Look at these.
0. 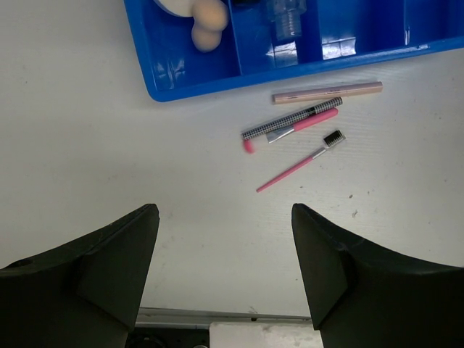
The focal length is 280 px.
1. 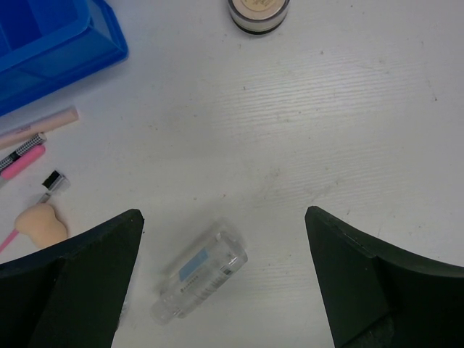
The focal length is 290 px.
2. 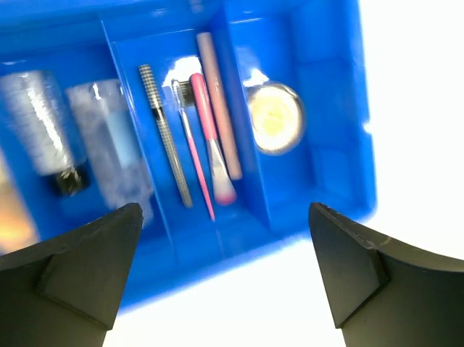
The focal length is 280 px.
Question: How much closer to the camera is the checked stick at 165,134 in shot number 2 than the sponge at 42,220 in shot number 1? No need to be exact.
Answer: 6 centimetres

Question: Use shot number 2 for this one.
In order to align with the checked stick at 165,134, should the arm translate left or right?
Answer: left

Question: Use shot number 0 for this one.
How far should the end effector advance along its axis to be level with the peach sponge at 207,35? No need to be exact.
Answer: 22 centimetres

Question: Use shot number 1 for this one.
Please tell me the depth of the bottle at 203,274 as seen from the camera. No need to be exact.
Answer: 28 centimetres

